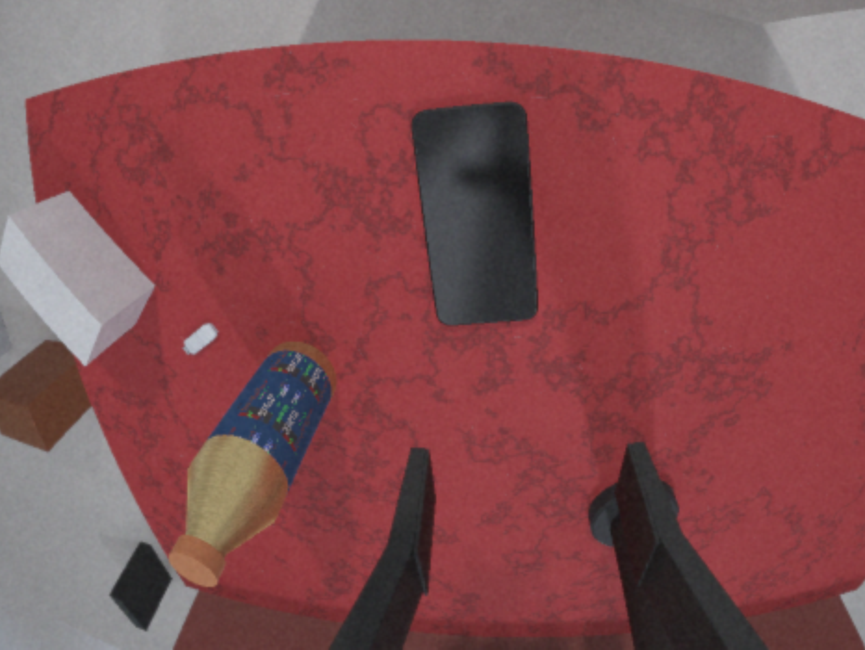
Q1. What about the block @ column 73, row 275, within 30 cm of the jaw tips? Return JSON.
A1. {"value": false}

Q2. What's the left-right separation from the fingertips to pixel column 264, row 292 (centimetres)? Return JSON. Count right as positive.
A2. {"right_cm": -18.3}

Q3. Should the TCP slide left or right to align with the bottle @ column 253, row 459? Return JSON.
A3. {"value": "left"}

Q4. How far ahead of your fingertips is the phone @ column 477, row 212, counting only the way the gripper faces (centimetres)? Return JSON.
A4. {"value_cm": 21.5}

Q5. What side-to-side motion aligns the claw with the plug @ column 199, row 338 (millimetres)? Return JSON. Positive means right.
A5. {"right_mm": -255}

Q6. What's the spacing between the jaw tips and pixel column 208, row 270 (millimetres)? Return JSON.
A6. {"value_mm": 324}

